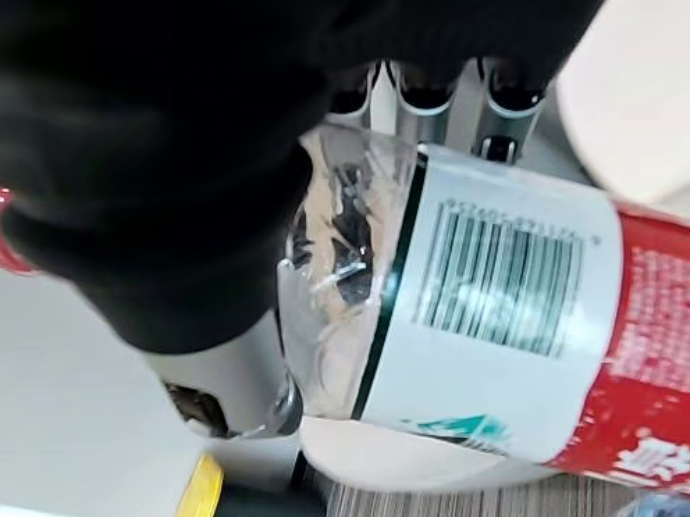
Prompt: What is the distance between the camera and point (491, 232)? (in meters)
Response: 0.099 meters.

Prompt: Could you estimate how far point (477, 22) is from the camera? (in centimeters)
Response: 6.6 centimeters.

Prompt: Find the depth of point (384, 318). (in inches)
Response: 3.9 inches.

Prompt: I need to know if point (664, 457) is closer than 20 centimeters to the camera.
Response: Yes.

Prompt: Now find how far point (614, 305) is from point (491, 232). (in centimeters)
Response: 3.0 centimeters.

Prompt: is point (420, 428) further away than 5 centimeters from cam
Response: Yes.

